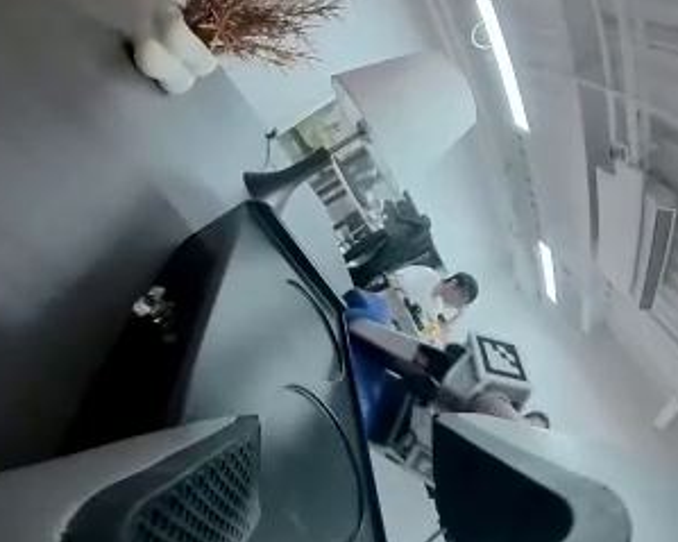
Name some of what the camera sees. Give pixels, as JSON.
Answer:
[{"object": "tray", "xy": [289, 384]}]

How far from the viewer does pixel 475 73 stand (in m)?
2.88

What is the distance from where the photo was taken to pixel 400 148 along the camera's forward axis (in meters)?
0.45

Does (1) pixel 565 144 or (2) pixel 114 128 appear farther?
(1) pixel 565 144

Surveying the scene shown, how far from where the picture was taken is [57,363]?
0.14 m

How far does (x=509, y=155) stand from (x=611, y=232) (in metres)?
1.43

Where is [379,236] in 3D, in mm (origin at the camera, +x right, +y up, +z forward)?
(288, 237, 2387)

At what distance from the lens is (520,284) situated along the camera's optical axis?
4.67 metres

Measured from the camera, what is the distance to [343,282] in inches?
31.34

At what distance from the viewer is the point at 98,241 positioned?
0.20 metres

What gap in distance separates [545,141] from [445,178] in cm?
124.0

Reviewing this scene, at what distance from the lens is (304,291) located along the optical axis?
27.4 centimetres

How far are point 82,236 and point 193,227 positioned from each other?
5.38 inches

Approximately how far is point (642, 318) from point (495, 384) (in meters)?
4.19

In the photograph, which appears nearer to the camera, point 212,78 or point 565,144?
point 212,78

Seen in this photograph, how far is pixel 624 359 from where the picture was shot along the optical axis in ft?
11.67

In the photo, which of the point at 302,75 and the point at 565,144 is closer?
the point at 565,144

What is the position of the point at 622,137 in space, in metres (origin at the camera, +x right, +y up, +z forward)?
(1.993, 0.897, 1.885)
